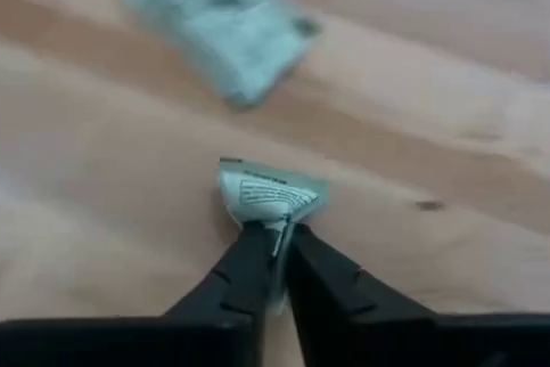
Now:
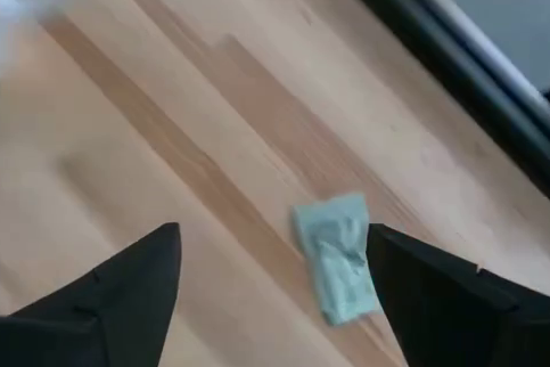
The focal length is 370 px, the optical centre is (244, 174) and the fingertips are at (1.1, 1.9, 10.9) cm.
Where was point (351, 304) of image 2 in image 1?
[260, 66]
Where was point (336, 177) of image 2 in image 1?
out of view
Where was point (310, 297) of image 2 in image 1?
[196, 89]
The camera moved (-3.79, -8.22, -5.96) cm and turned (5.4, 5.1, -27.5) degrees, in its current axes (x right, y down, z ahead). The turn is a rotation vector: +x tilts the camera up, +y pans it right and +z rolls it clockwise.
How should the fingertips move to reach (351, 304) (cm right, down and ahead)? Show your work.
Match in image 1: (260, 66)
Lens distortion: small
Without the rotation = (260, 66) rotated by (-5.4, -5.1, 27.5) degrees = (267, 113)
Parallax in y = 113 − 304 = -191 px
Pixels from centre = 113 − 174 = -61 px
Depth = (focal length × move down − pixels from centre × move ahead) ÷ parallax = (370 × (-8.22) − (-61) × (-5.96)) ÷ (-191) = (-3041.4 − 363.56) ÷ (-191) = -3404.96 ÷ (-191) = 17.8 cm
Right of the camera = (x − centre x) × depth ÷ focal length = (351 − 244) × 17.8 ÷ 370 = 5.1 cm
Down from the camera = (y − centre y) × depth ÷ focal length = (304 − 174) × 17.8 ÷ 370 = 6.3 cm
Offset = (right, down, depth) − fingertips = (5.1, 6.3, 17.8) − (1.1, 1.9, 10.9) = (4.0, 4.4, 6.9) cm
Would the fingertips close on that exact spot? no
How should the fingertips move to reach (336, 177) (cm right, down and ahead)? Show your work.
Match in image 1: out of view, so can't triangulate
Estimated depth ≈ 19.0 cm
Right of the camera = (x − centre x) × depth ÷ focal length = (336 − 244) × 19.0 ÷ 370 = 4.7 cm
Down from the camera = (y − centre y) × depth ÷ focal length = (177 − 174) × 19.0 ÷ 370 = 0.2 cm
Offset = (right, down, depth) − fingertips = (4.7, 0.2, 19.0) − (1.1, 1.9, 10.9) = (3.6, -1.7, 8.1) cm
Would the fingertips close on that exact spot? no
